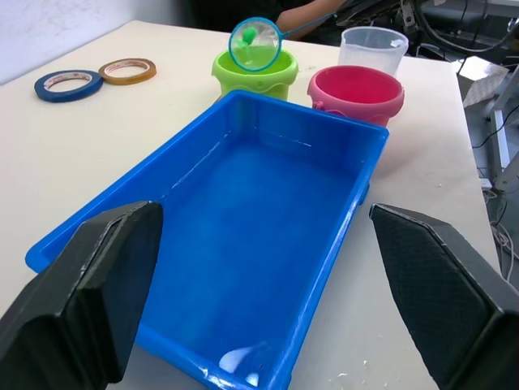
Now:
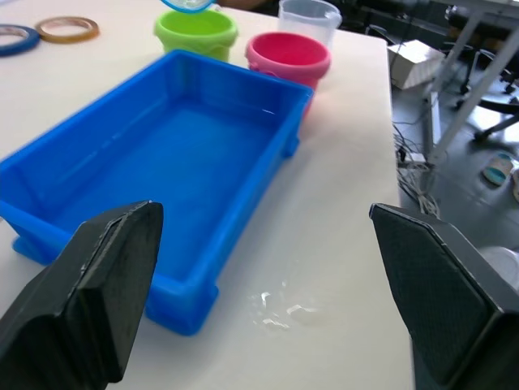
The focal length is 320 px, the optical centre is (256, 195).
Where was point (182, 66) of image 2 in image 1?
[242, 106]
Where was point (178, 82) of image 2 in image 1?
[237, 123]
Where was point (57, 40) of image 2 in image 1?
[118, 81]
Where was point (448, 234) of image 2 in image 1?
on the gripper
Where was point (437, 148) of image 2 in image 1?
[505, 172]
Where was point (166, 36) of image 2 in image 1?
[224, 76]
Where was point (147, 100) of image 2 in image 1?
[206, 145]
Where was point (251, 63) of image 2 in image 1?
[316, 102]
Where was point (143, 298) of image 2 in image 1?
on the gripper
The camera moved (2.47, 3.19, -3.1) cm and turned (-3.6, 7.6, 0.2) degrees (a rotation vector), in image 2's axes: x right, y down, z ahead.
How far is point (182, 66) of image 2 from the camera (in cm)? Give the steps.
Same point in image 1: (242, 106)
Lens distortion: small
With the camera's turn undone = (242, 106) rotated by (3.6, -7.6, -0.2) degrees = (198, 82)
Disparity in x = 198 - 182 = 16 px
Pixels from centre = 198 - 256 = -58 px
Depth = (focal length * move right - pixels from centre * move ahead) / disparity = (320 * 2.47 - (-58) * (-3.1)) / 16 = (790.4 - 179.8) / 16 = 610.6 / 16 = 38.2 cm
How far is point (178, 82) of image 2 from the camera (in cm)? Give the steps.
Same point in image 1: (237, 123)
Lens distortion: small
With the camera's turn undone = (237, 123) rotated by (3.6, -7.6, -0.2) degrees = (193, 100)
Disparity in y = 100 - 82 = 18 px
Pixels from centre = 100 - 195 = -95 px
Depth = (focal length * move down - pixels from centre * move ahead) / disparity = (320 * 3.19 - (-95) * (-3.1)) / 18 = (1020.8 - 294.5) / 18 = 726.3 / 18 = 40.3 cm
